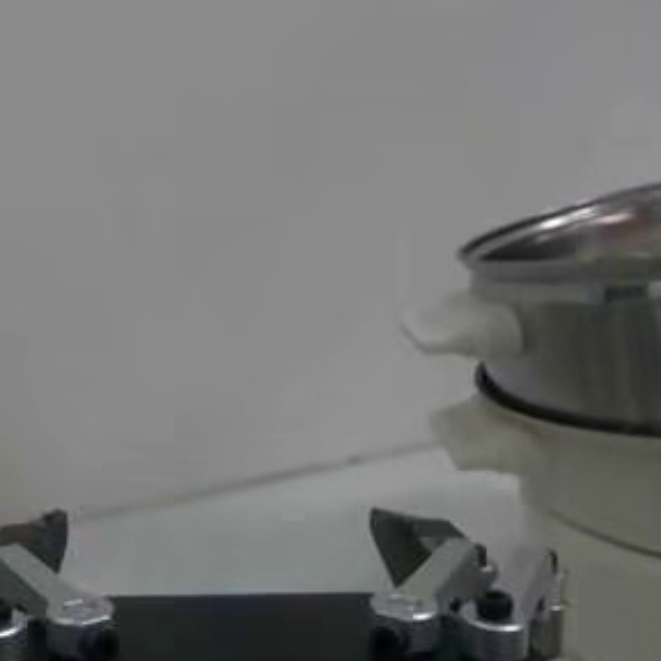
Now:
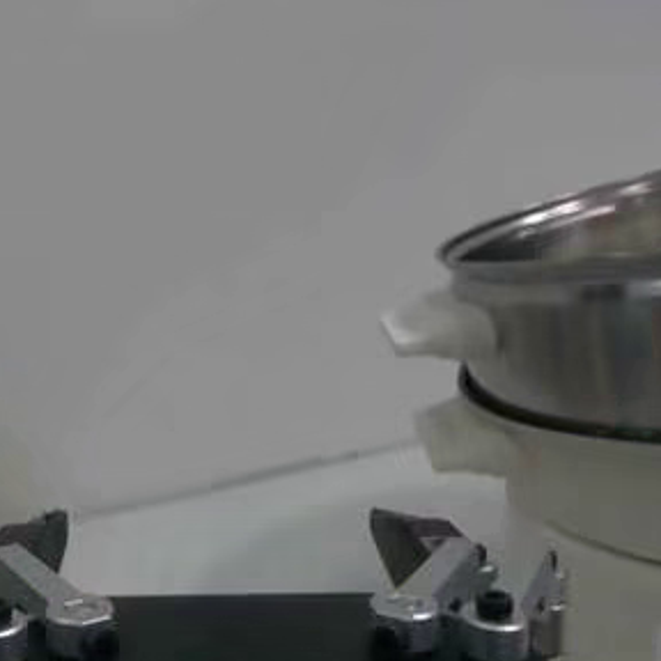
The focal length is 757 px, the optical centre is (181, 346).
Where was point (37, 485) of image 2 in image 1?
[33, 484]
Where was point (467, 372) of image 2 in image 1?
[484, 373]
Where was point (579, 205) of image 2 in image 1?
[598, 210]
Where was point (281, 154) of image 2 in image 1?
[289, 158]
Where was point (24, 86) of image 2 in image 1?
[34, 85]
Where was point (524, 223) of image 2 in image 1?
[543, 228]
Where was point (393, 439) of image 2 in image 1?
[396, 444]
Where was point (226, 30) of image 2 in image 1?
[237, 34]
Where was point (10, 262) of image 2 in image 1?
[16, 261]
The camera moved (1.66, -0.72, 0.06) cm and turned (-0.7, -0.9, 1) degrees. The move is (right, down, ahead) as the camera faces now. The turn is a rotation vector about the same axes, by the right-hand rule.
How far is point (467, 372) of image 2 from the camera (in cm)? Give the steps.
Match in image 1: (484, 373)
Lens distortion: small
Corrected for the turn = (484, 373) rotated by (0.7, 0.9, -1) degrees = (498, 358)
Parallax in x = 498 - 467 = 31 px
Pixels from centre = 498 - 181 = 317 px
Depth = (focal length * move right - pixels from centre * move ahead) / parallax = (757 * 1.66 - 317 * 0.06) / 31 = (1256.62 - 19.02) / 31 = 1237.6 / 31 = 39.9 cm
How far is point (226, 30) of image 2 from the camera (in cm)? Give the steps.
Match in image 1: (237, 34)
Lens distortion: small
Corrected for the turn = (237, 34) rotated by (0.7, 0.9, -1) degrees = (244, 22)
Parallax in x = 244 - 226 = 18 px
Pixels from centre = 244 - 181 = 63 px
Depth = (focal length * move right - pixels from centre * move ahead) / parallax = (757 * 1.66 - 63 * 0.06) / 18 = (1256.62 - 3.78) / 18 = 1252.84 / 18 = 69.6 cm
